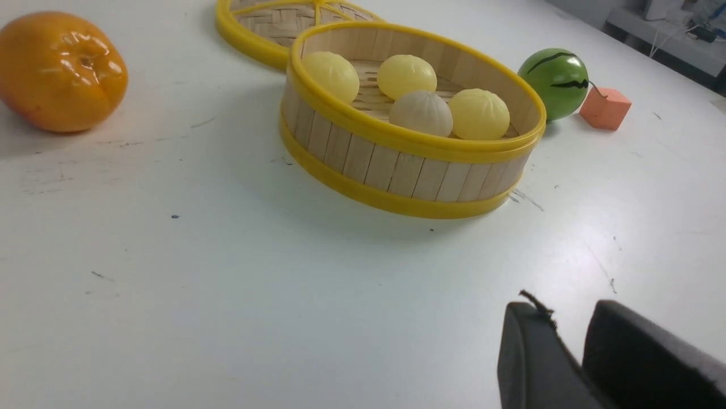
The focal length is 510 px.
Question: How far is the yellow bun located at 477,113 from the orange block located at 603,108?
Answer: 242 millimeters

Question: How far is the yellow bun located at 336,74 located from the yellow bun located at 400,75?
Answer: 73 millimeters

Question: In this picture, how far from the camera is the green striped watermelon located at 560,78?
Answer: 528 millimeters

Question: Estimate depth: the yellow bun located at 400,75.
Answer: 456 millimeters

